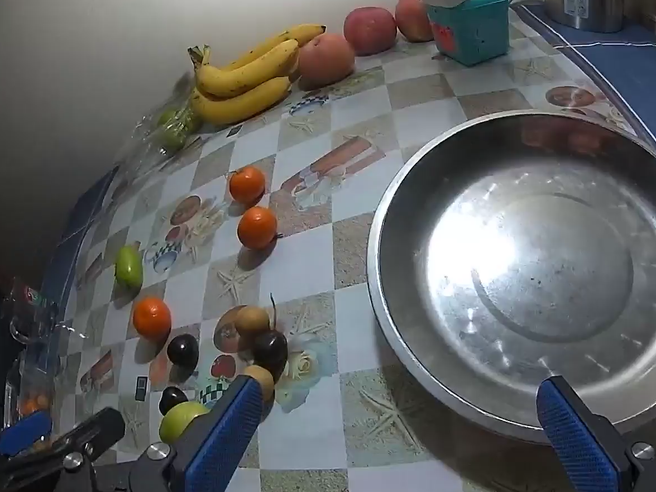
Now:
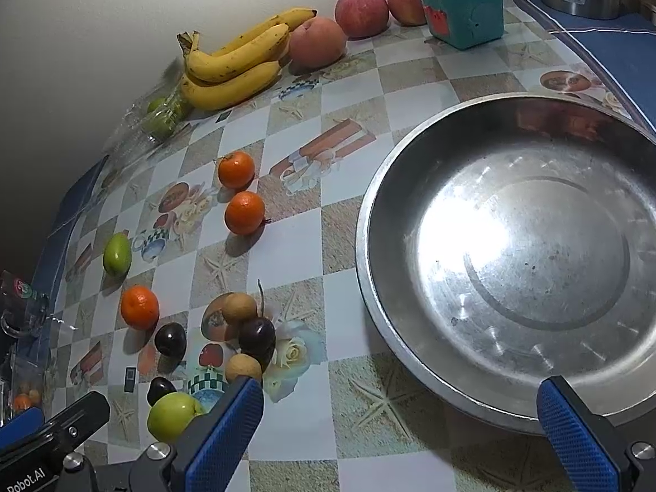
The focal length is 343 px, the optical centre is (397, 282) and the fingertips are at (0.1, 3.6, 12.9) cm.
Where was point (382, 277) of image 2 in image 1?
[392, 291]
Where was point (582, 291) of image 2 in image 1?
[587, 304]
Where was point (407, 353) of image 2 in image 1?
[415, 364]
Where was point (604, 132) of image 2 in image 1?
[608, 147]
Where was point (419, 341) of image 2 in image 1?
[427, 353]
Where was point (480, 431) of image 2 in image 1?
[487, 441]
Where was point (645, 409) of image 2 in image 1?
[647, 417]
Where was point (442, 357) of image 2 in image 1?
[450, 369]
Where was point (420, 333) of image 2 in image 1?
[428, 346]
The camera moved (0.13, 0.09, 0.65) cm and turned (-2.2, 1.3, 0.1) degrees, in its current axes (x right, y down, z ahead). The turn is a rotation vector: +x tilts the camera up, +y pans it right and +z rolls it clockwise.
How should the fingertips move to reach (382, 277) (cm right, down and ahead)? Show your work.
In image 1: (392, 291)
Lens distortion: small
With the camera's turn undone = (392, 291) rotated by (2.2, -1.3, -0.1) degrees = (384, 278)
Disparity in x = 384 - 382 = 2 px, too small to triangulate
Estimated depth ~ 19.4 cm
Right of the camera = (x - centre x) * depth / focal length = (382 - 397) * 19.4 / 343 = -0.8 cm
Down from the camera = (y - centre y) * depth / focal length = (277 - 282) * 19.4 / 343 = -0.3 cm
From the fingertips = (right, down, depth) - fingertips = (-0.8, -0.3, 19.4) - (0.1, 3.6, 12.9) = (-0.9, -3.9, 6.5) cm
Is that point where the fingertips would close? no
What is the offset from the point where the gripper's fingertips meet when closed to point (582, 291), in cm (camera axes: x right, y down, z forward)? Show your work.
In image 1: (587, 304)
Lens distortion: too large to triangulate
Estimated depth ~ 18.8 cm
Right of the camera ~ 11.3 cm
Down from the camera ~ 0.5 cm
From the fingertips = (right, down, depth) - fingertips = (11.3, 0.5, 18.8) - (0.1, 3.6, 12.9) = (11.2, -3.1, 5.9) cm
Is that point where the fingertips would close? no
